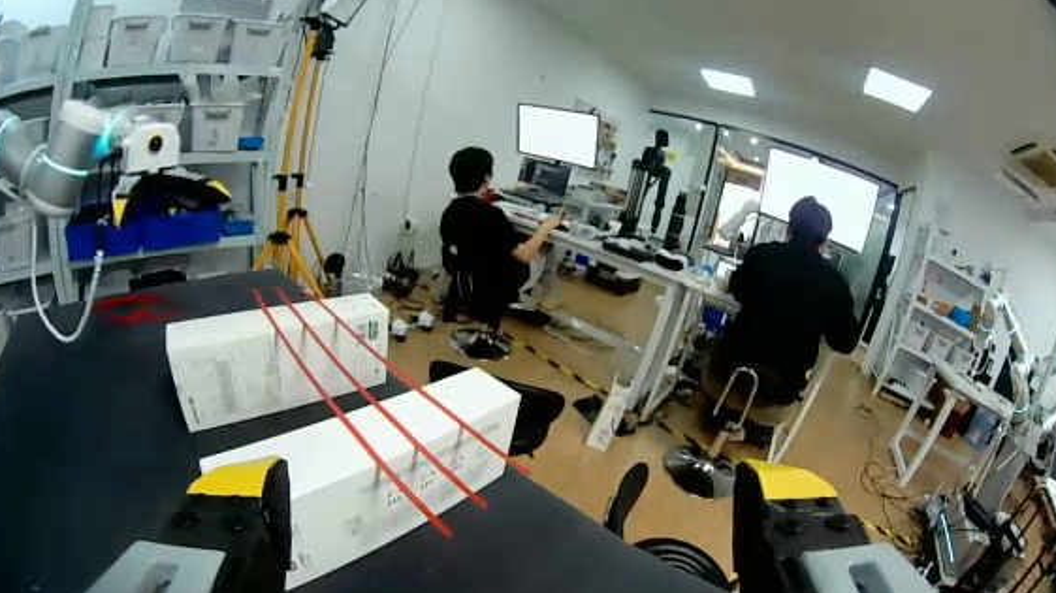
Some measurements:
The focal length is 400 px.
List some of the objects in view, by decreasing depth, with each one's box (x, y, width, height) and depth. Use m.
1. computer monitor: [518, 104, 82, 65], 2.371 m
2. white storage bin: [190, 104, 55, 48], 1.298 m
3. white storage bin: [230, 19, 58, 47], 1.283 m
4. black office chair: [429, 360, 138, 97], 0.848 m
5. black office chair: [602, 463, 130, 130], 0.704 m
6. white cardboard box: [166, 296, 222, 135], 0.343 m
7. white cardboard box: [201, 369, 319, 220], 0.235 m

